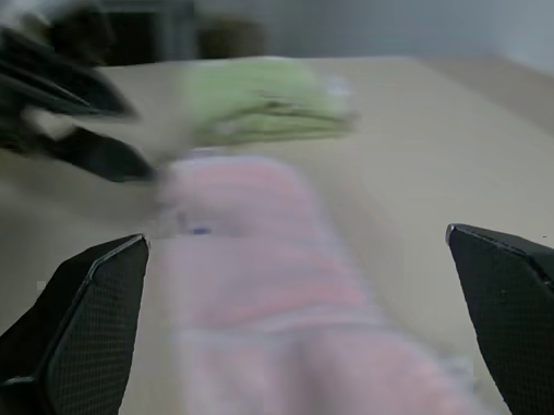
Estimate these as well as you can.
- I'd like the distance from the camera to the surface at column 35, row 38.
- Roughly 233 millimeters.
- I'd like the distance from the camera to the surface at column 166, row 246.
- Roughly 293 millimeters.
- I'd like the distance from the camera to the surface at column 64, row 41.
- Roughly 254 millimeters.
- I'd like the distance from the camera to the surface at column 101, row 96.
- Roughly 228 millimeters.
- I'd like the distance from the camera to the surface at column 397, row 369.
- Roughly 222 millimeters.
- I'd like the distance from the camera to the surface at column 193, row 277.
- Roughly 271 millimeters.
